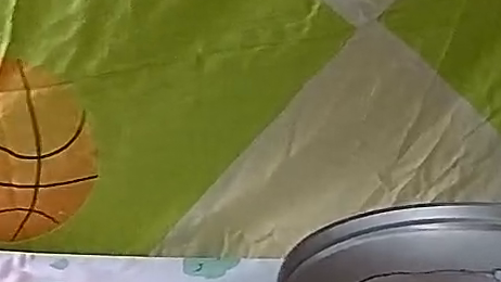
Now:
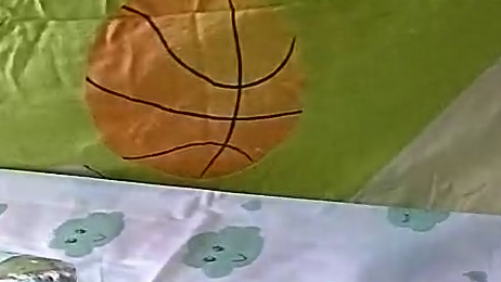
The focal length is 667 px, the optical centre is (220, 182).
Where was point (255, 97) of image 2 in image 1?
[53, 165]
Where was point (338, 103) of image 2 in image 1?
[129, 167]
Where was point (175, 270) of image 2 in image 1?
out of view
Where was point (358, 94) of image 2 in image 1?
[147, 158]
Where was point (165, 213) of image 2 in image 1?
out of view
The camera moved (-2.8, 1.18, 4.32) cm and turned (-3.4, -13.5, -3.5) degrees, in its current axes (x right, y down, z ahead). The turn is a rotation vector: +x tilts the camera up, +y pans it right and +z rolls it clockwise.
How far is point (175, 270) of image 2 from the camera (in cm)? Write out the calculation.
Same point in image 1: out of view, so can't triangulate
Depth ~ 37.7 cm
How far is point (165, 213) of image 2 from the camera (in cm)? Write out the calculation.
Same point in image 1: out of view, so can't triangulate
Depth ~ 45.6 cm
